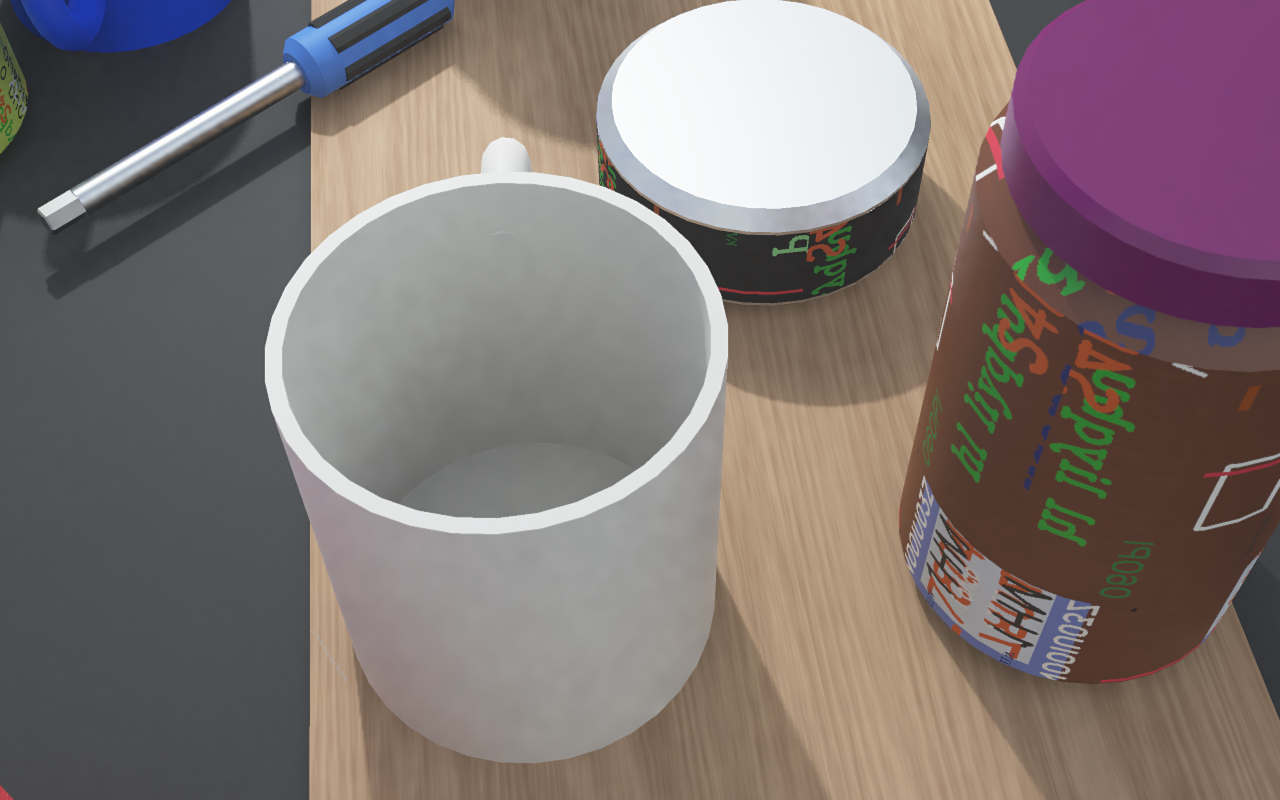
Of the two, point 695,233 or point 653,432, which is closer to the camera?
point 653,432

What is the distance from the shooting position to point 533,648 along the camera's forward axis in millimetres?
281

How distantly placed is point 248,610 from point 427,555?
0.351 ft

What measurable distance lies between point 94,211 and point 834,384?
0.653 feet

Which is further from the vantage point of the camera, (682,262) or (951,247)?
(951,247)

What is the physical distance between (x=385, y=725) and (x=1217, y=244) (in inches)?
7.65

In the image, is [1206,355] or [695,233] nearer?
[1206,355]

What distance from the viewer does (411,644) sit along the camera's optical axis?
0.943 feet

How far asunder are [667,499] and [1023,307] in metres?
0.067

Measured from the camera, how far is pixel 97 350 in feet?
1.287

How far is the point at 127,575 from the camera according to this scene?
35.3 cm

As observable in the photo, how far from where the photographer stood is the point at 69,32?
41.4cm

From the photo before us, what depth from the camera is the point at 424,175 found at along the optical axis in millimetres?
424

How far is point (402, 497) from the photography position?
14.00 inches

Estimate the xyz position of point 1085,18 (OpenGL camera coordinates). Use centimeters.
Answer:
(7.4, 6.4, -25.7)

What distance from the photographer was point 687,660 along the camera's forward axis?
324 mm

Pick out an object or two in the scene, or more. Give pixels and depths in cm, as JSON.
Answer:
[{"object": "screwdriver", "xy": [306, 69], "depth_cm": 42.9}]

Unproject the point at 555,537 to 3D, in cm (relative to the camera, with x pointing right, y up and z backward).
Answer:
(-1.4, -2.3, -25.2)
